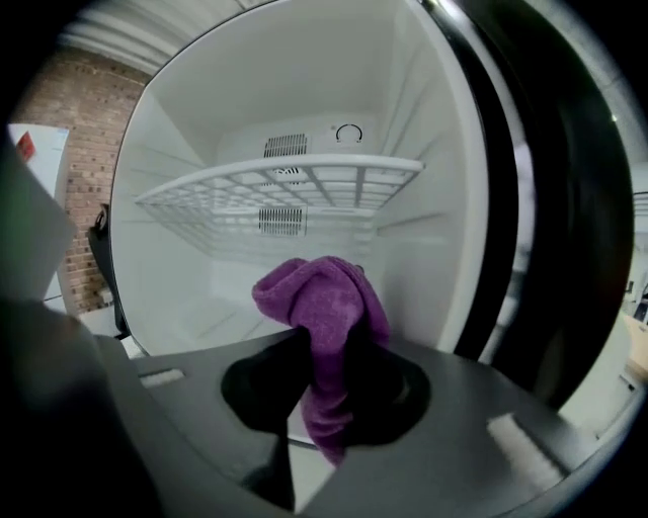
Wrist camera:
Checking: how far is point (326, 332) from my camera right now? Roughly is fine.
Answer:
Roughly 3 in
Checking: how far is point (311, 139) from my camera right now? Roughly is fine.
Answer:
Roughly 9 in
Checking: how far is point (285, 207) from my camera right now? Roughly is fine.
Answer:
Roughly 10 in
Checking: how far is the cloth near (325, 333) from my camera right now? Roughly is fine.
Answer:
Roughly 3 in
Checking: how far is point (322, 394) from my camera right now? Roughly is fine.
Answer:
Roughly 3 in
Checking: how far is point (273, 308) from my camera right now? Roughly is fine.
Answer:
Roughly 4 in
